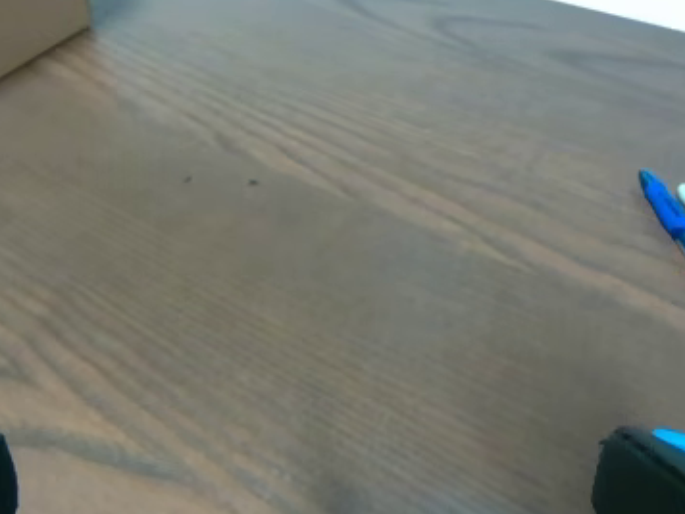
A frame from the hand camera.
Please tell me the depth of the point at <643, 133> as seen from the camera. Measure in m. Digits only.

0.425

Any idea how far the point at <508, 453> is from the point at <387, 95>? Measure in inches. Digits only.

10.5

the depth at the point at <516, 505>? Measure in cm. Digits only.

23.8

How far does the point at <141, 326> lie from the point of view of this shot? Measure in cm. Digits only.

28.1

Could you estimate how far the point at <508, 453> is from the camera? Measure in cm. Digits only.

25.3

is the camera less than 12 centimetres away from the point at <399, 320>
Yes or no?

no

